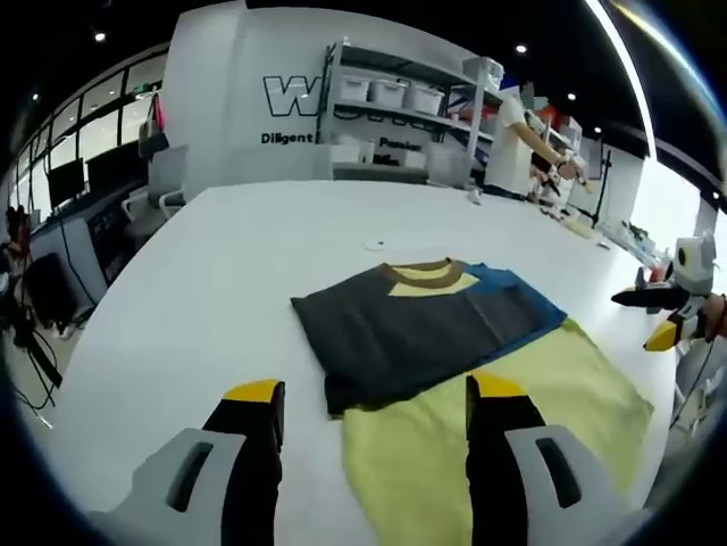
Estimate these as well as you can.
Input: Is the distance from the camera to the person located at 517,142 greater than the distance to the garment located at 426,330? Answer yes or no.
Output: Yes
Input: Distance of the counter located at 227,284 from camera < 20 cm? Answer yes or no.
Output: No
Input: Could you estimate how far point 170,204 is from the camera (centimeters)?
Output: 128 cm
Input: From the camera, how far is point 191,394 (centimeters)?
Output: 14 cm
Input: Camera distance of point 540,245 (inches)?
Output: 22 in
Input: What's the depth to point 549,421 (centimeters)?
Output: 14 cm
